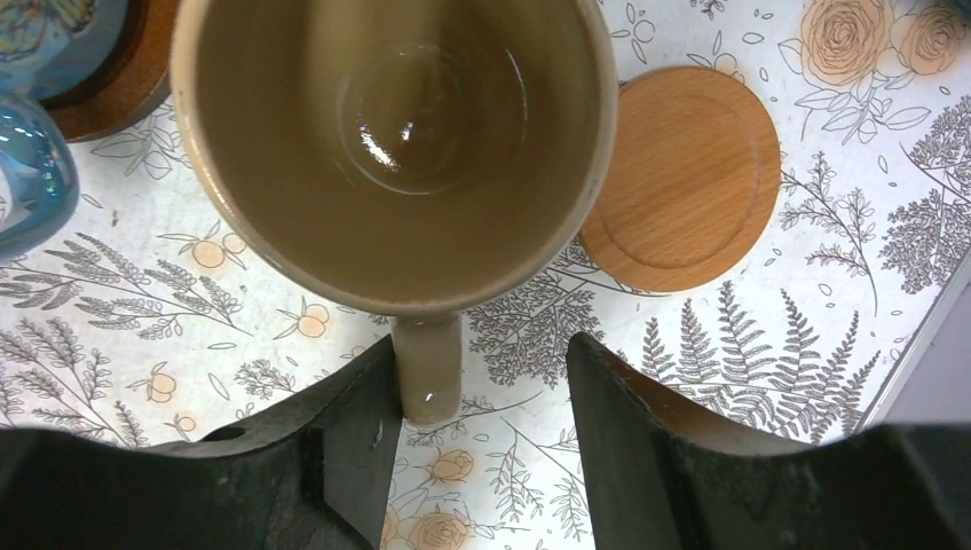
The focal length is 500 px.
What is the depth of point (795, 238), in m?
0.221
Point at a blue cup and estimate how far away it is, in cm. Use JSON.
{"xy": [58, 33], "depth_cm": 13.1}
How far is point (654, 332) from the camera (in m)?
0.225
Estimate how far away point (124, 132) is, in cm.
17.5
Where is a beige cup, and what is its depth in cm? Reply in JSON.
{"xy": [395, 125], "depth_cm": 16.0}
